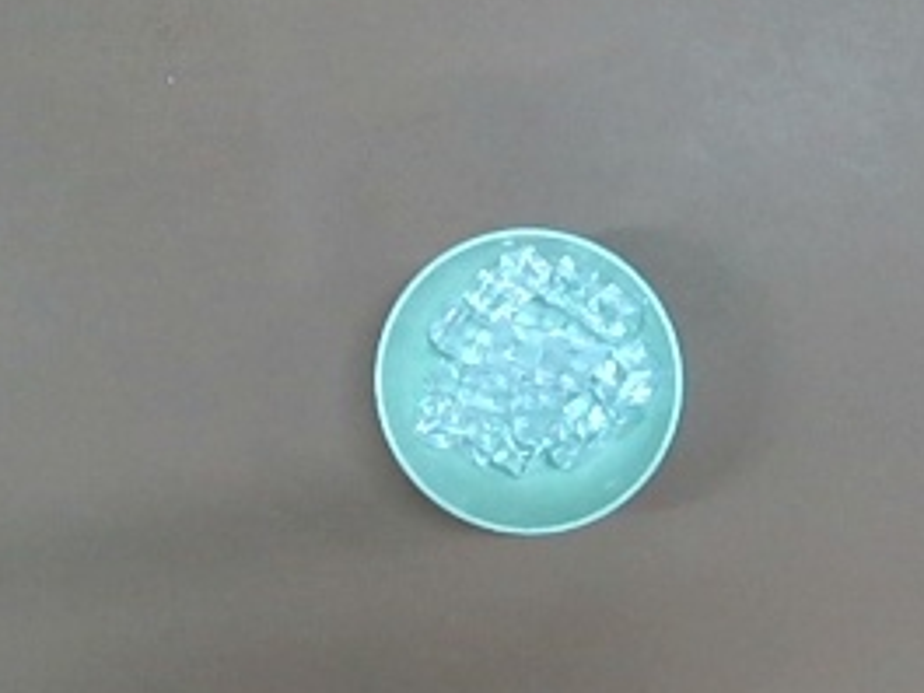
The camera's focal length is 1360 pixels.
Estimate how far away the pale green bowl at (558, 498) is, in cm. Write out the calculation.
True size: about 13.6 cm
Opposite edges: (528, 229), (528, 533)
Size in the image = 533 - 229 = 304 px
Depth = focal length * true size / size in the image = 1360 * 13.6 / 304 = 60.8 cm
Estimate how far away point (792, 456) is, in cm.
64.5
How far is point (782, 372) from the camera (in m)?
0.641
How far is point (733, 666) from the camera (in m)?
0.656
